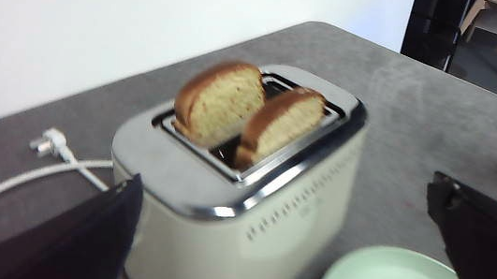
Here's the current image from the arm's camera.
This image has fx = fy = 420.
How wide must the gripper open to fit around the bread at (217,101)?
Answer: Approximately 6.7 cm.
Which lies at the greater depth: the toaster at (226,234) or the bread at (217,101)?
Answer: The bread.
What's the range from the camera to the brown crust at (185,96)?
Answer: Approximately 38.9 cm.
